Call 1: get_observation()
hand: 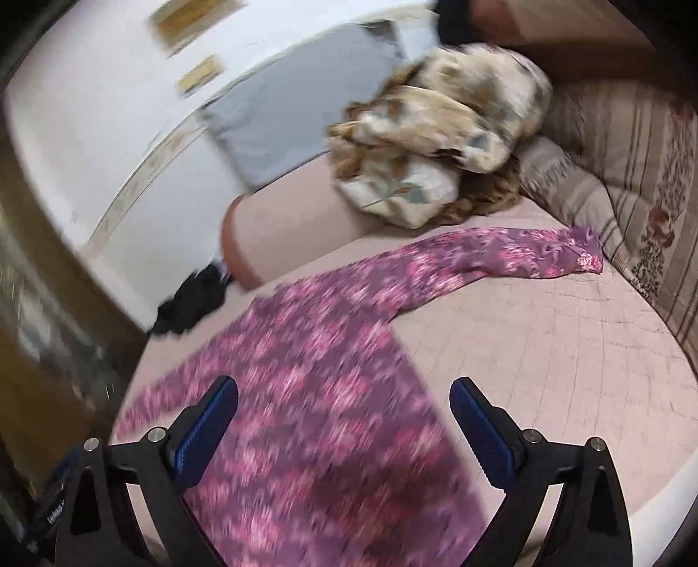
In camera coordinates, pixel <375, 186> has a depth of 52.5 cm.
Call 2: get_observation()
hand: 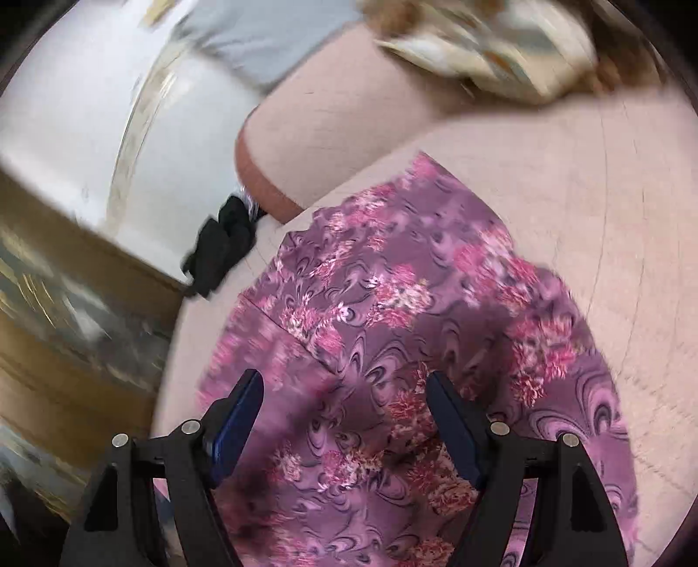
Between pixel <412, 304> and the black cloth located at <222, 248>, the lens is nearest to pixel <412, 304>.
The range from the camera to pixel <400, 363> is 18.2 cm.
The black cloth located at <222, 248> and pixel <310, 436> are 46.2 cm apart.
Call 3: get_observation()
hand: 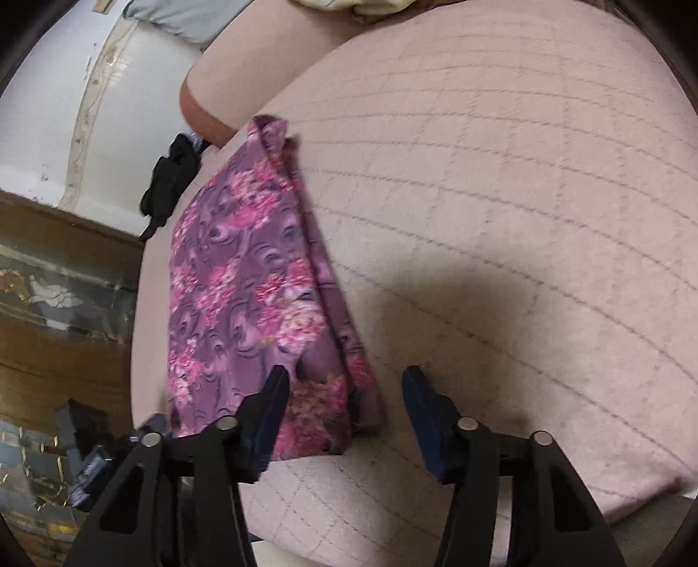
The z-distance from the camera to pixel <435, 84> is 14.9 cm.
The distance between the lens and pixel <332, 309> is 14.2 cm.
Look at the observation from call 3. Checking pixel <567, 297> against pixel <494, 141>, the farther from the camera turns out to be pixel <494, 141>.
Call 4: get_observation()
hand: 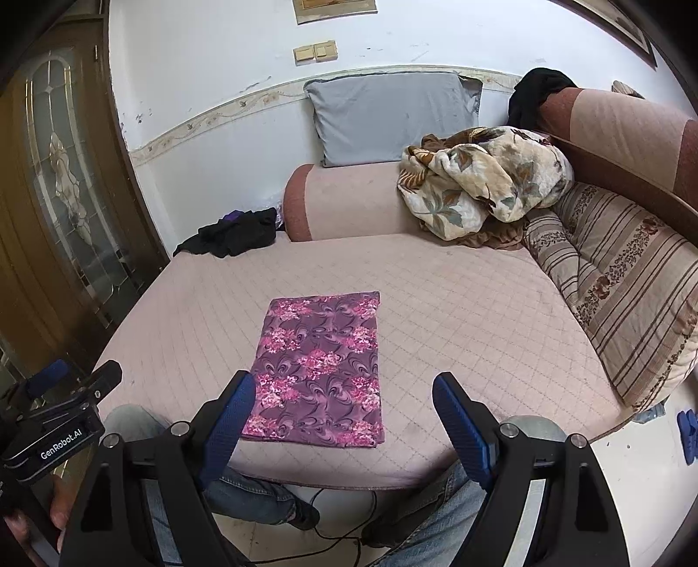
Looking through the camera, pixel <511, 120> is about 65.7 cm away.
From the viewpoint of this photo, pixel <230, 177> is 101.7 cm away.
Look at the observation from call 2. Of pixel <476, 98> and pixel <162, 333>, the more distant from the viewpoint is pixel <162, 333>.
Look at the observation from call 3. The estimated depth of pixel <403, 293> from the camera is 12.6 cm.
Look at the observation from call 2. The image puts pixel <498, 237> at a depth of 14.7 cm.
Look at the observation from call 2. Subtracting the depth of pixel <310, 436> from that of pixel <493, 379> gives -8.2 cm.
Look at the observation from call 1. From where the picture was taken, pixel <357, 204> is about 55.6 cm away.
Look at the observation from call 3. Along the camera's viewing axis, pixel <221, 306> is 17.9 cm out.
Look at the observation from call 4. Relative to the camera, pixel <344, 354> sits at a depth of 43.3 cm.
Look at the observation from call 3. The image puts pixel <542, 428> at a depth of 7.2 cm.
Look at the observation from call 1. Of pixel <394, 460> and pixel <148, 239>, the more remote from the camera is pixel <148, 239>.
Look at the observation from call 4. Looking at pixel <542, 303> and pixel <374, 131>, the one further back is pixel <374, 131>.
